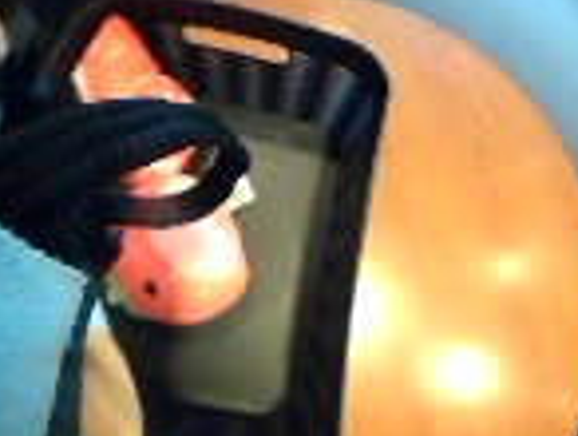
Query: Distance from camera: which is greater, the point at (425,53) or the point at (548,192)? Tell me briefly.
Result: I think the point at (425,53).
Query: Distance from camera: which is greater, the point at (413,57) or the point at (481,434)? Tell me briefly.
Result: I think the point at (413,57).
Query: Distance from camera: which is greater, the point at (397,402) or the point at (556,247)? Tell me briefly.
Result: I think the point at (556,247).
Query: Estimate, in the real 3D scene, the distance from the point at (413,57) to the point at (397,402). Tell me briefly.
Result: 0.509 meters
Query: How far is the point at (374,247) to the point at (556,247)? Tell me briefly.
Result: It's about 0.314 meters.
